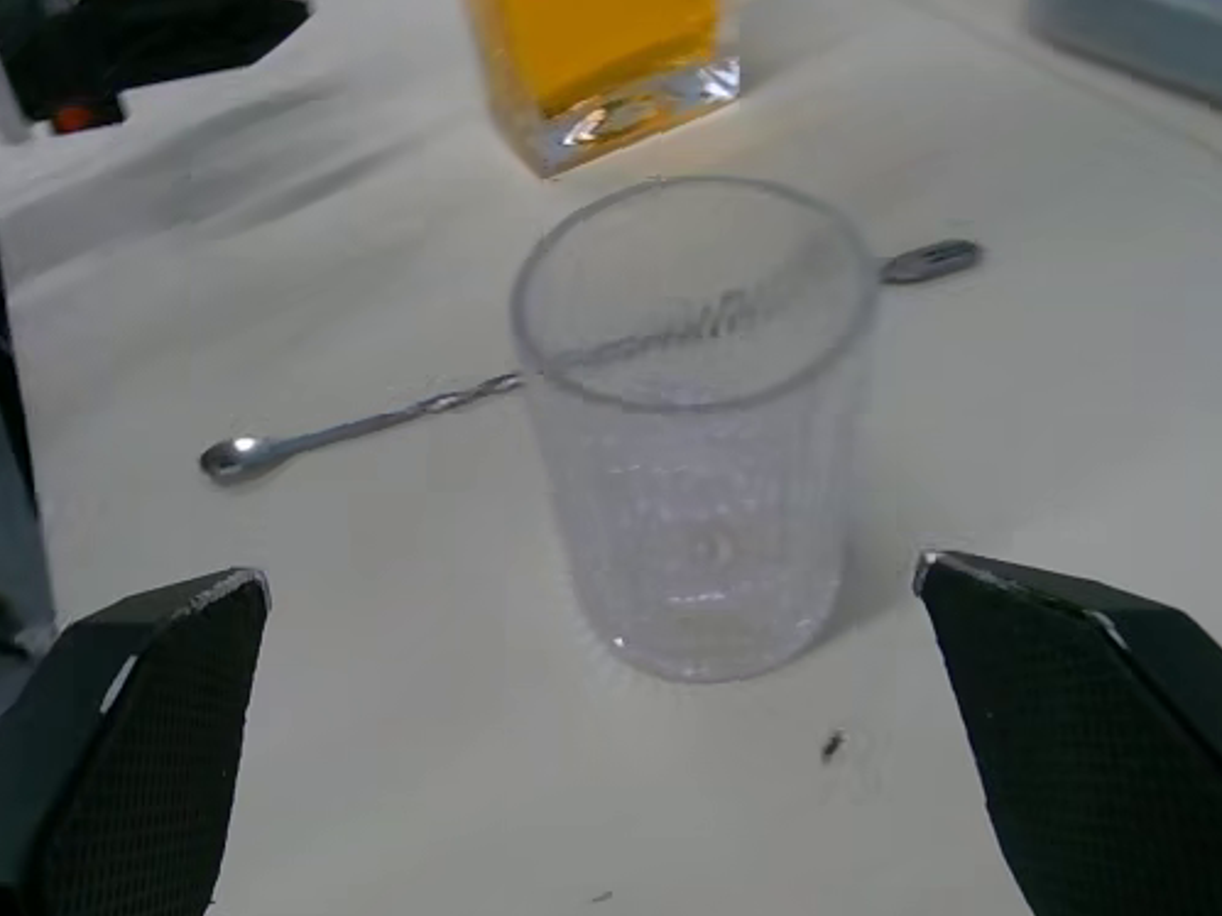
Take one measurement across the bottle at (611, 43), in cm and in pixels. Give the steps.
Real size ≈ 9.5 cm
Edge pixels: (482, 62), (730, 27)
Size in the image = √((730 − 482)² + (62 − 27)²) = 250 px
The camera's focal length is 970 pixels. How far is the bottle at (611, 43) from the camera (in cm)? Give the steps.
Distance from the camera = focal length × real size / size in the image = 970 × 9.5 / 250 = 36.9 cm
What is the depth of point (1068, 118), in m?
0.33
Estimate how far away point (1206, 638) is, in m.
0.07
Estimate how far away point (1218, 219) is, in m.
0.29
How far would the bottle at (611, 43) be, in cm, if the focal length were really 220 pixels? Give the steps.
Distance from the camera = focal length × real size / size in the image = 220 × 9.5 / 250 = 8.4 cm
